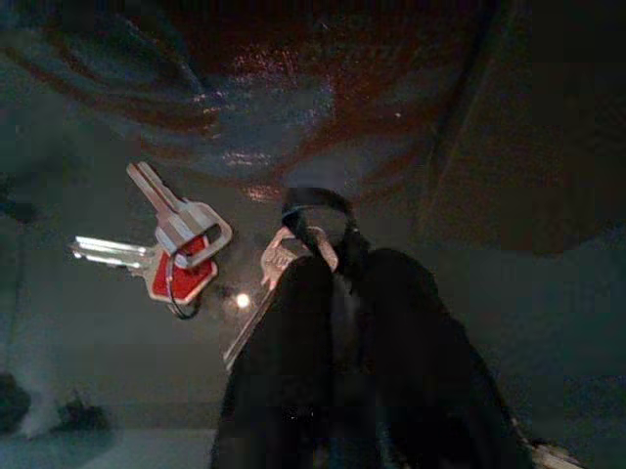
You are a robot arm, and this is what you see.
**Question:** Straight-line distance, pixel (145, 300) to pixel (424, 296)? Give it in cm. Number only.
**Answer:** 8.8

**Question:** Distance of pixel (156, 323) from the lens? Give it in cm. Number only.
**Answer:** 12.0

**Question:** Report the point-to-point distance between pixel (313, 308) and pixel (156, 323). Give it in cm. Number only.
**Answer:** 6.7

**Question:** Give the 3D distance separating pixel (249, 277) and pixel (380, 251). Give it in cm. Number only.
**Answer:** 4.2

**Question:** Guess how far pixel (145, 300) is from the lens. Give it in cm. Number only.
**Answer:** 12.4

